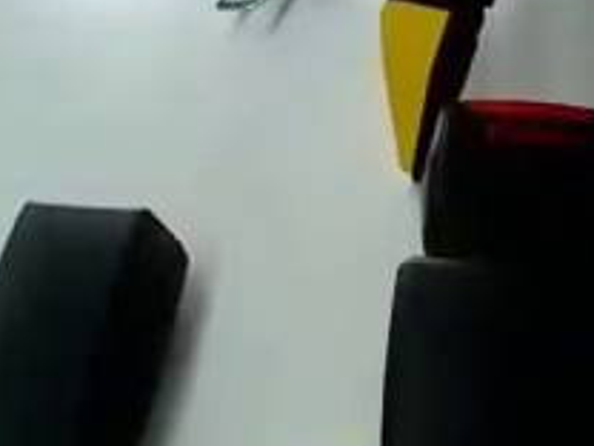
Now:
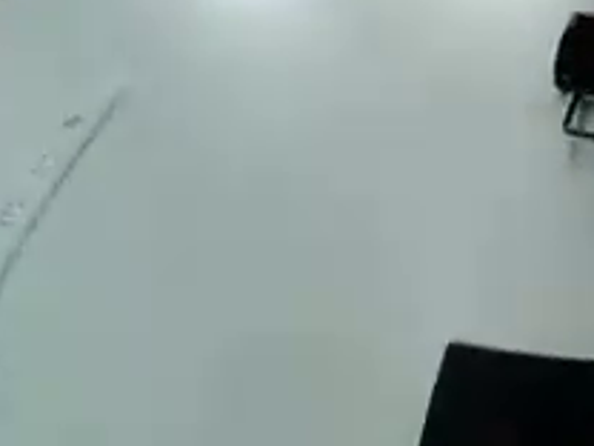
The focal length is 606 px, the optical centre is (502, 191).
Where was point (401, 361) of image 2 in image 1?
hidden
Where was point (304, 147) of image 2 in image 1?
[16, 56]
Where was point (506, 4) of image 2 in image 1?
out of view
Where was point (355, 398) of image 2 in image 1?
out of view
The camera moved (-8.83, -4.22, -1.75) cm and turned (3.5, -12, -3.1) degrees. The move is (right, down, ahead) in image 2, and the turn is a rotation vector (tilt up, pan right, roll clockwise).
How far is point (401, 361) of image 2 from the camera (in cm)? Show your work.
In image 1: hidden, so can't triangulate
Estimated depth ≈ 20.9 cm
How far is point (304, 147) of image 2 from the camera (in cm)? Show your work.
In image 1: (16, 56)
Lens distortion: too large to triangulate
Estimated depth ≈ 29.4 cm
